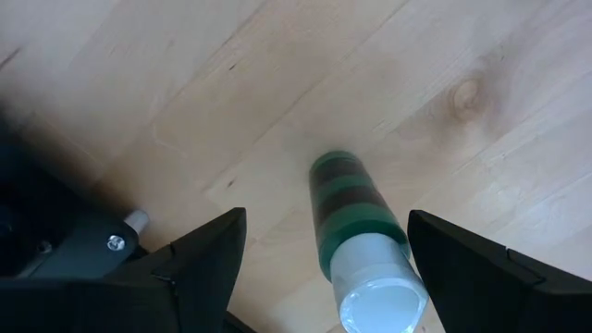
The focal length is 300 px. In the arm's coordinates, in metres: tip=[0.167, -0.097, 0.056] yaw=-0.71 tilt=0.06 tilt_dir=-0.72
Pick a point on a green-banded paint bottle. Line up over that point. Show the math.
Green-banded paint bottle: pixel (352, 213)
Going straight down, the gripper lands at: (325, 217)
Gap right in the image ≈ 0.010 m
Gap up in the image ≈ 0.002 m
Image right, in the arm's axes = (cos(yaw), sin(yaw)) = (cos(-0.71), sin(-0.71)) = (0.758, -0.652)
Image up, in the arm's axes = (-sin(yaw), cos(yaw)) = (0.652, 0.758)
Move = gap right * image right + gap up * image up = 0.010 * (0.758, -0.652) + 0.002 * (0.652, 0.758) = (0.009, -0.005) m
Goal = tip + move = (0.167, -0.097) + (0.009, -0.005) = (0.176, -0.102) m
Distance to move = sqrt(0.009^2 + (-0.005)^2) = 0.010 m
Already lined up (within 0.02 m)? 0.010 < 0.02, so yes
